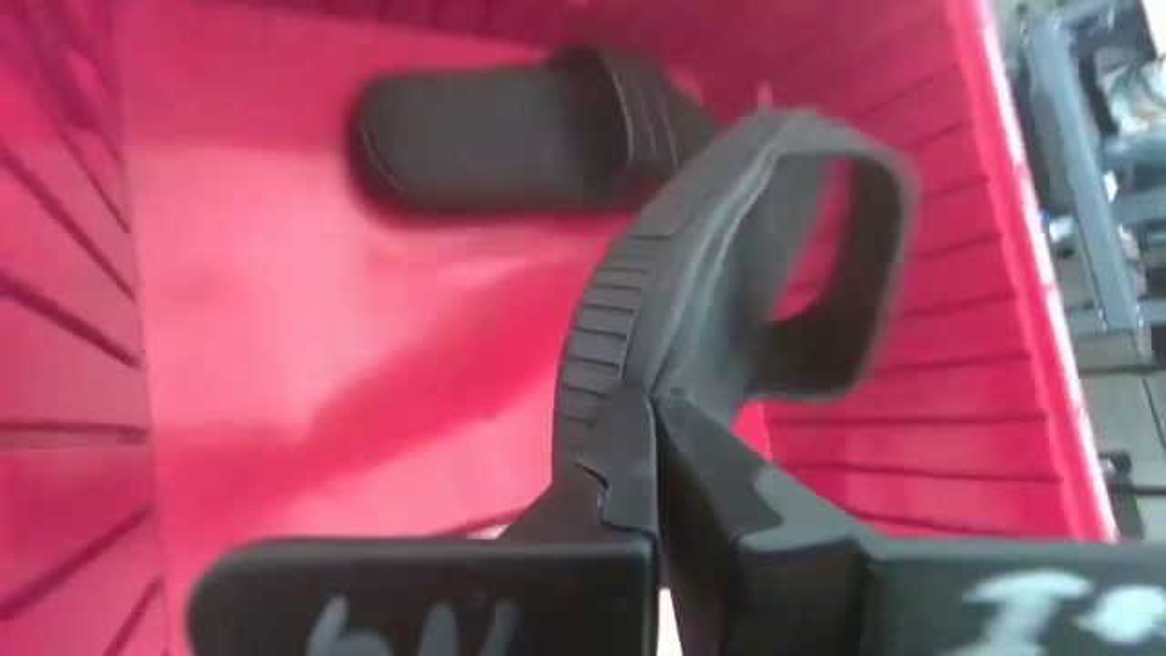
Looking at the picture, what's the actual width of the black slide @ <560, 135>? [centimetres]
Approximately 9.8 cm.

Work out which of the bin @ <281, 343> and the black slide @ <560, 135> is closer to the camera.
The bin.

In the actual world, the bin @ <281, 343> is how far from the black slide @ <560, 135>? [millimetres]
Approximately 214 mm.

